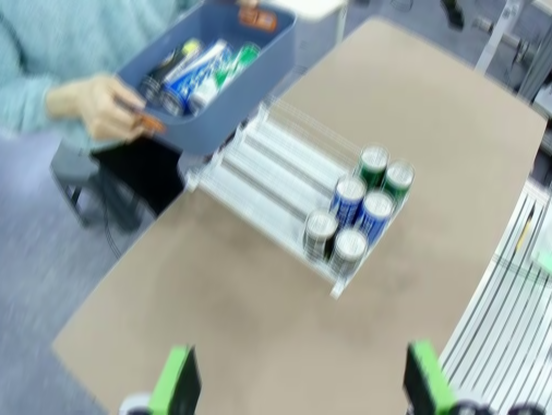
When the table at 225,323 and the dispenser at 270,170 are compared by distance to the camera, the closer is the table.
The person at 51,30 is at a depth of 55.7 cm.
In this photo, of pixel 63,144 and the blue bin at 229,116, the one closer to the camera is the blue bin at 229,116.
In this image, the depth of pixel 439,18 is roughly 249.1 cm.
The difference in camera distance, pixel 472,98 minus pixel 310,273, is 20.1 cm.
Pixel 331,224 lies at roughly 61.8 cm from the camera.
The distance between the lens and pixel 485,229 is 74.7 cm.
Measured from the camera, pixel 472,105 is 90.3 cm away.
